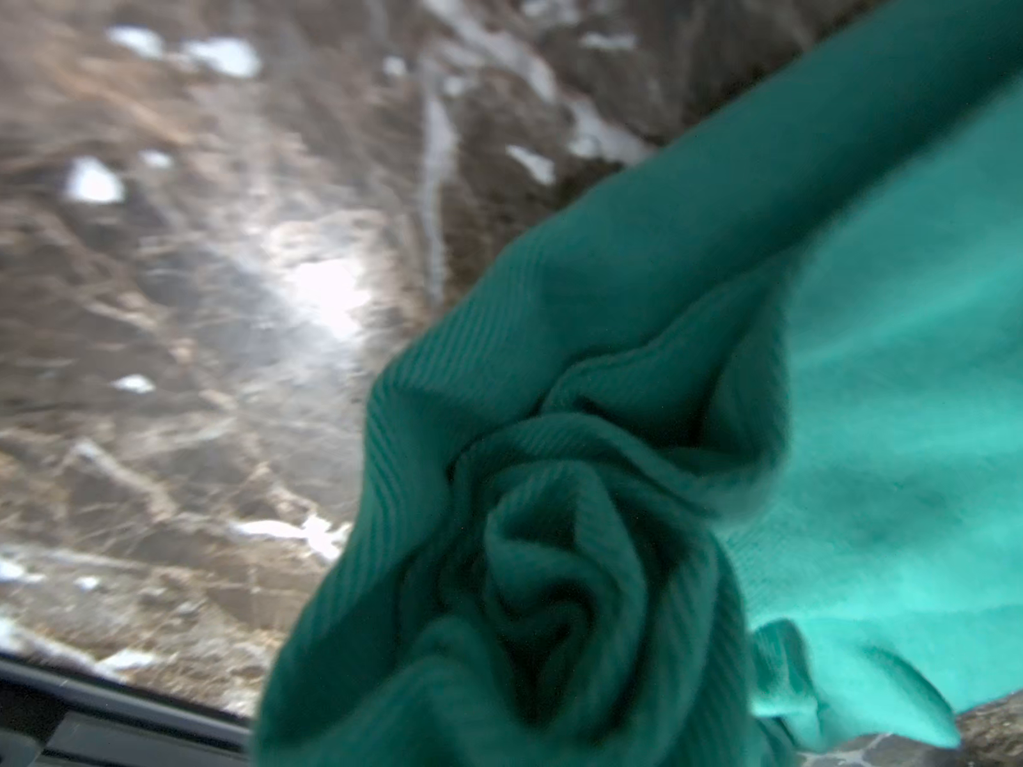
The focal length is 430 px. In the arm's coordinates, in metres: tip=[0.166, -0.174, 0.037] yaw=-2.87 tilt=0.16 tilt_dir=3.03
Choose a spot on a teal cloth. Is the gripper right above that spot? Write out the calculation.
Teal cloth: at (850, 536)
Spot straight below the gripper: (524, 520)
Offset right in the picture ≈ 0.087 m
Offset up in the picture ≈ -0.001 m
Picture right, in the arm's axes = (cos(yaw), sin(yaw)) = (cos(-2.87), sin(-2.87)) = (-0.963, -0.268)
Picture up, in the arm's axes = (-sin(yaw), cos(yaw)) = (0.268, -0.963)
Move = offset right * picture right + offset up * picture up = 0.087 * (-0.963, -0.268) + (-0.001) * (0.268, -0.963) = (-0.084, -0.022) m
New position = tip + move = (0.166, -0.174) + (-0.084, -0.022) = (0.082, -0.196) m
Distance to move = sqrt((-0.084)^2 + (-0.022)^2) = 0.087 m
Lined up (within 0.02 m)? 0.087 >= 0.02, so no
